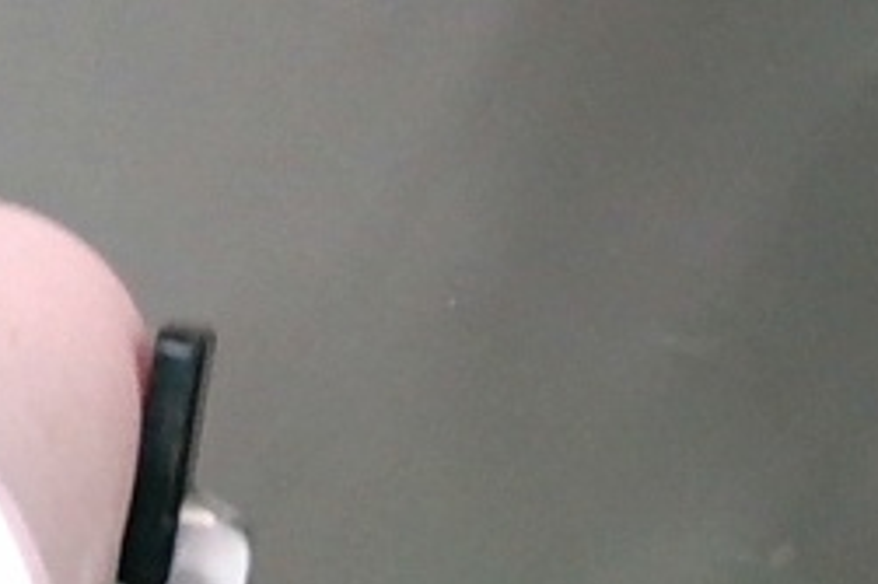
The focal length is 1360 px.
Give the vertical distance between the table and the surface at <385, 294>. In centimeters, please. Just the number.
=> 0.0
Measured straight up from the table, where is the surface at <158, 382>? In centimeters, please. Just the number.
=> 39.8
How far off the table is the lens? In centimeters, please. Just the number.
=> 56.3
